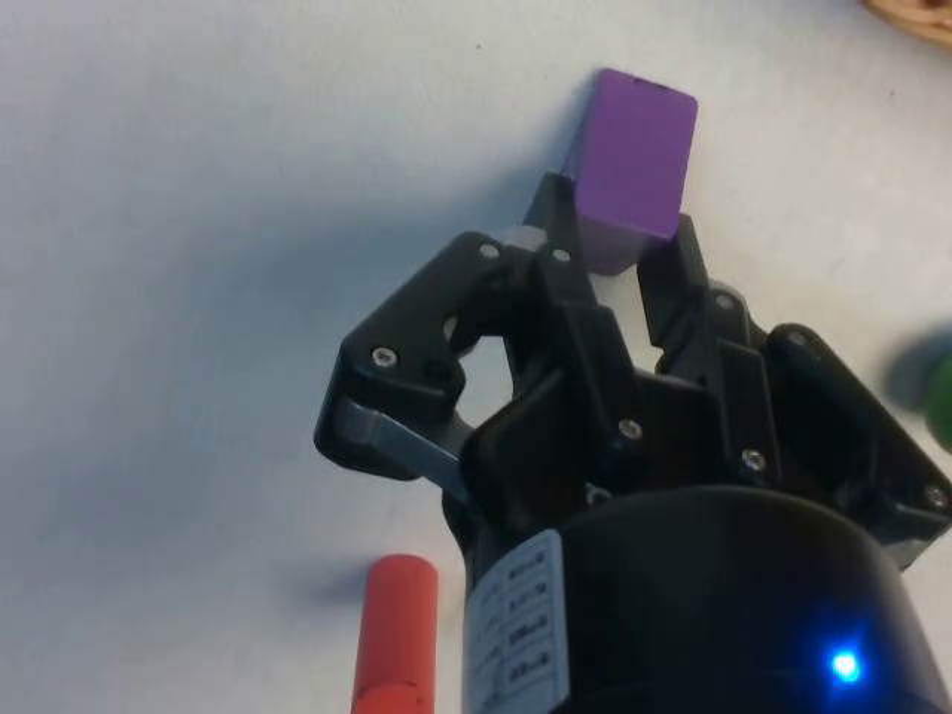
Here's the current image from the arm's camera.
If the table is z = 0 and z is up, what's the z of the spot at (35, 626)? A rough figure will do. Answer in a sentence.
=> It's 0 cm up.
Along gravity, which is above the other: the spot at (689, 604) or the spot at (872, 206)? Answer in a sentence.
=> It's the spot at (689, 604).
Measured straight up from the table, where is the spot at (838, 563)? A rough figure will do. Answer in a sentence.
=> It's 16 cm up.
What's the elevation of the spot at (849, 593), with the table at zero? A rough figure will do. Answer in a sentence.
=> It's 17 cm up.
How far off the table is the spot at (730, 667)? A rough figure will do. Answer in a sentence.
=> Its height is 18 cm.
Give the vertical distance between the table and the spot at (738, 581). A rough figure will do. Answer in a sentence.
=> It's 17 cm up.
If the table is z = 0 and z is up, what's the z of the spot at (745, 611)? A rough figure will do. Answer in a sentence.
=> Its height is 17 cm.
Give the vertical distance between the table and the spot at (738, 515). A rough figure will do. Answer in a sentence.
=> It's 16 cm up.
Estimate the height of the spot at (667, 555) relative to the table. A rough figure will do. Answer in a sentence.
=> It's 16 cm up.
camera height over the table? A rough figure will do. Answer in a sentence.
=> The camera is at 24 cm.
